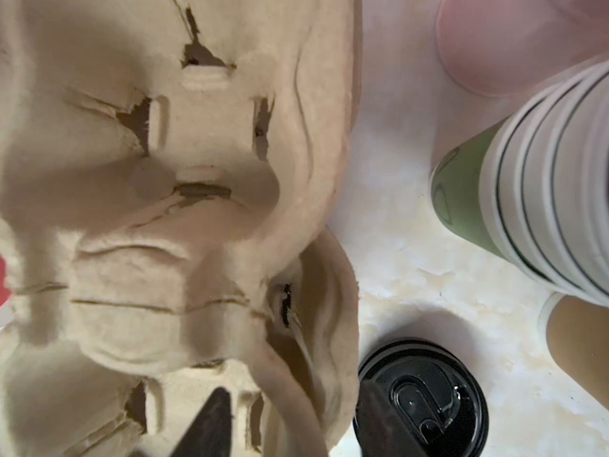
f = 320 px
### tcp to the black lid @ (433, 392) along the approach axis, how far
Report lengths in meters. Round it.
0.10

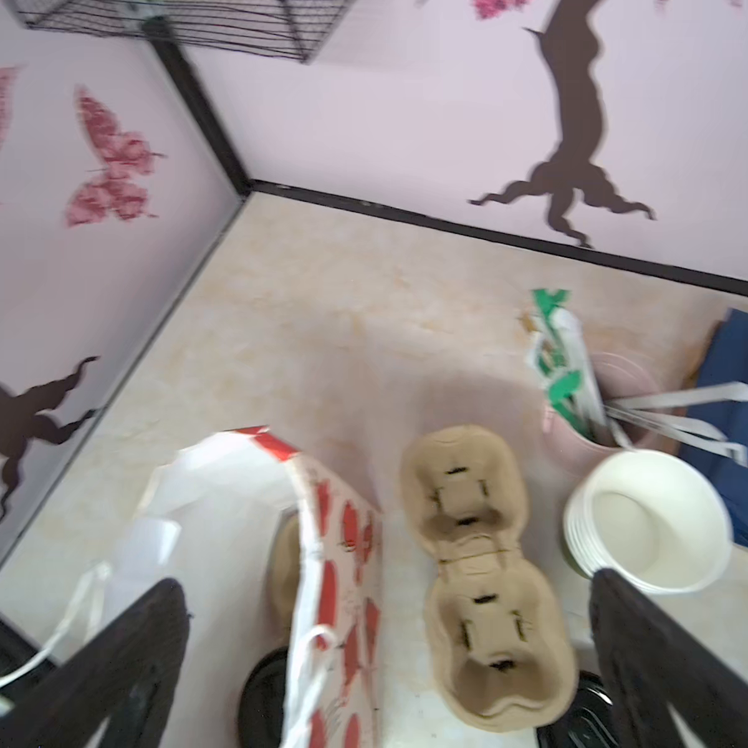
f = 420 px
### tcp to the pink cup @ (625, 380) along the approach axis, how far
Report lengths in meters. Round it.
0.32

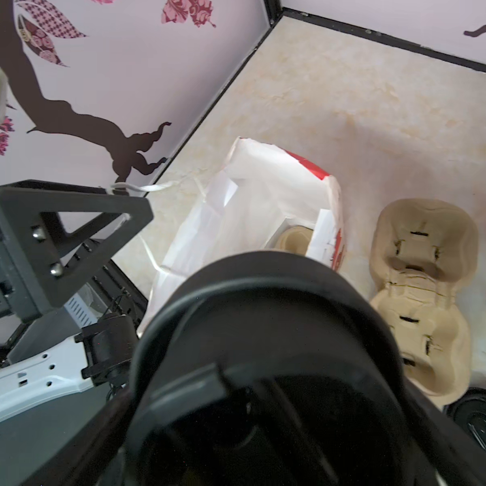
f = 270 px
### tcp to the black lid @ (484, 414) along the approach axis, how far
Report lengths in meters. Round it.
0.16

